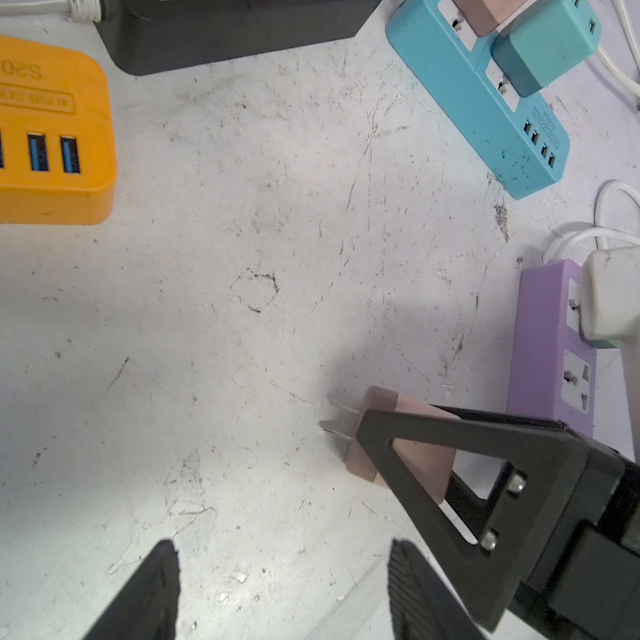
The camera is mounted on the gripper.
If a pointer landed on the socket at (165, 29) when it was meant for the purple power strip at (553, 358), which direction would correct it, right or left?
Answer: Right.
Would shifting the socket at (165, 29) to the left, in the camera's view, reduce its clearance from the purple power strip at (553, 358)?
Answer: No.
Tearing strips off a print of this image starting at its top, which of the socket at (165, 29) or the purple power strip at (553, 358) is torn away first?
Answer: The socket.
